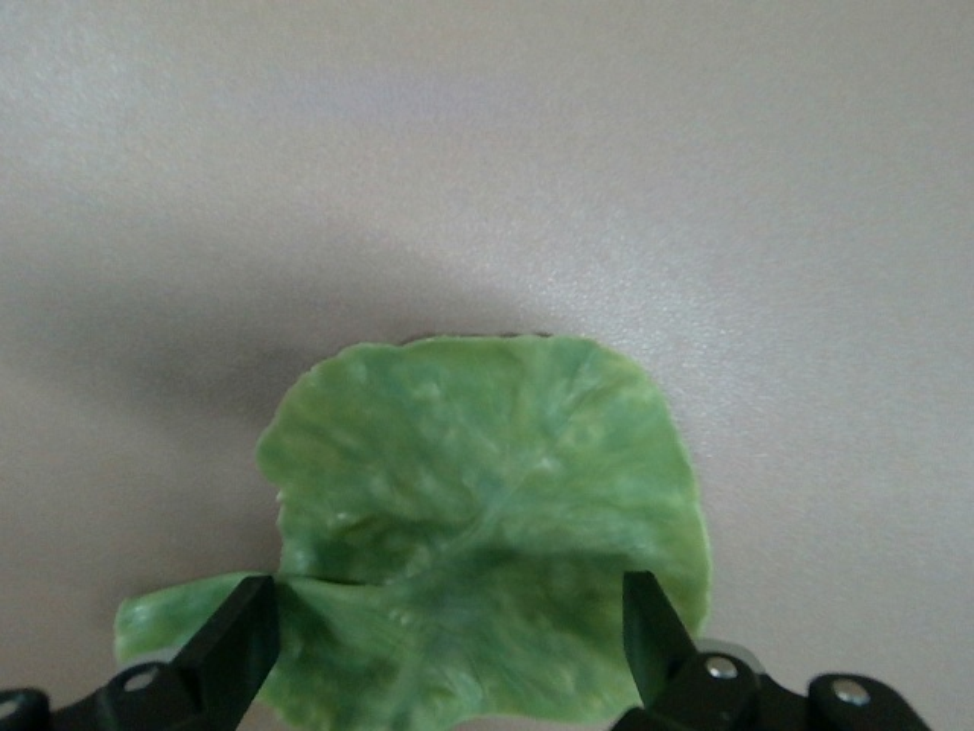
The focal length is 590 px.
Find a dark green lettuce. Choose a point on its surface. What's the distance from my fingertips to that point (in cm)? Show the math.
Where the fingertips would meet: at (451, 582), depth ≈ 16.4 cm
Dark green lettuce: at (487, 474), depth ≈ 14.7 cm
Forward = object depth - fingertip depth = 14.7 - 16.4 = -1.7 cm
Right of the fingertips ≈ 1.0 cm
Down from the fingertips ≈ -3.3 cm
Total distance = √(forward² + right² + down²) = √((-1.7)² + 1.0² + (-3.3)²) = 3.8 cm
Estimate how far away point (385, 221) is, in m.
0.145
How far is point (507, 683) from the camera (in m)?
0.150
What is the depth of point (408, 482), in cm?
14.6
